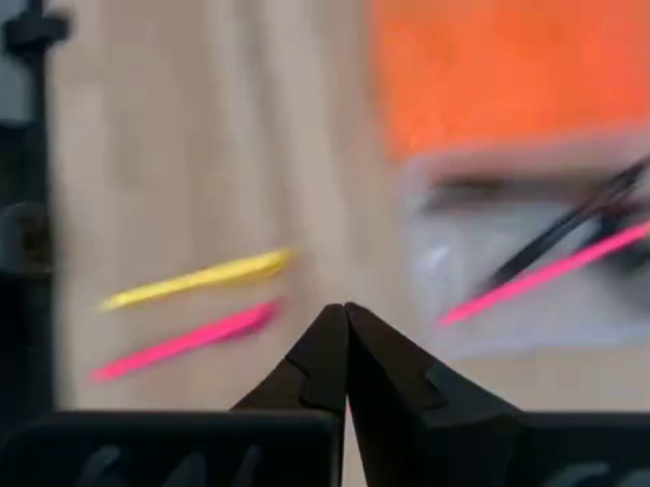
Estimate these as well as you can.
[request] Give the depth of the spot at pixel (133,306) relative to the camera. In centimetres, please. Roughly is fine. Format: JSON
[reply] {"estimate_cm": 30}
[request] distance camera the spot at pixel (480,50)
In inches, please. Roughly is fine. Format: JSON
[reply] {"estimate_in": 13}
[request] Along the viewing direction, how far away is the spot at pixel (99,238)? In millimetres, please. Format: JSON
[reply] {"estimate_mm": 315}
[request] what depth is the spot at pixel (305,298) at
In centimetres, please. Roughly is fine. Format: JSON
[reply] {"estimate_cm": 30}
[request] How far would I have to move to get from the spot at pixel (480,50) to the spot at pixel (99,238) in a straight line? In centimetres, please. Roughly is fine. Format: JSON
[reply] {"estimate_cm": 32}
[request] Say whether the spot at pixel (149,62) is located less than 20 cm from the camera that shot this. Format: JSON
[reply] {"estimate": false}
